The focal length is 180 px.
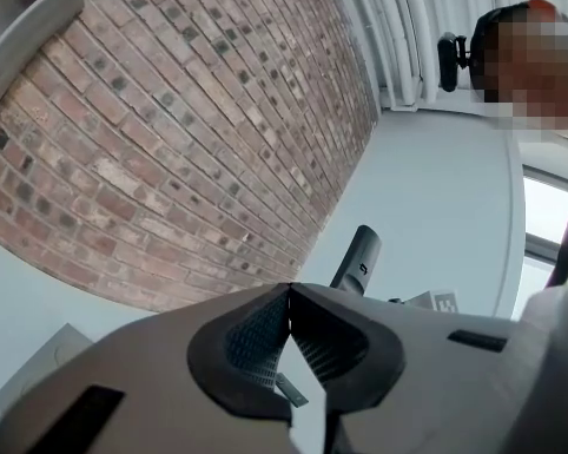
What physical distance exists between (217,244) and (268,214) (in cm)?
24.0

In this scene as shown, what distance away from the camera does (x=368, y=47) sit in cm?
77.5

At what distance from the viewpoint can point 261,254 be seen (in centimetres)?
79.8

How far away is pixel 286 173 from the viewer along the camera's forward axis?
729 mm

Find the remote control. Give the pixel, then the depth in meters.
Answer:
[355, 258], 0.224 meters

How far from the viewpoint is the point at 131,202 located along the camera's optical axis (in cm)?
37.8

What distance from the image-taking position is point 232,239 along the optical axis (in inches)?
25.96

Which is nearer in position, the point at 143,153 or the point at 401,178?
the point at 143,153

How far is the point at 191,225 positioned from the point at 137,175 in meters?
0.217

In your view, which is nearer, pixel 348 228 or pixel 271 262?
pixel 271 262

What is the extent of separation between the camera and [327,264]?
3.428ft

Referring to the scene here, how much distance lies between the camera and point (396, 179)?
1.009 m

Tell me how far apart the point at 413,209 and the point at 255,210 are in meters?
0.887

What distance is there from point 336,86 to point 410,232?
2.947ft

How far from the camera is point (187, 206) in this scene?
49.5cm

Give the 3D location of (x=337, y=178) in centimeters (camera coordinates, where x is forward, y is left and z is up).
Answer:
(104.7, -33.5, 29.6)

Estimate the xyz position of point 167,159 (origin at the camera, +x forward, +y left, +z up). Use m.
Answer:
(0.403, 0.311, 0.169)

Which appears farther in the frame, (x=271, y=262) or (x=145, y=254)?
(x=271, y=262)
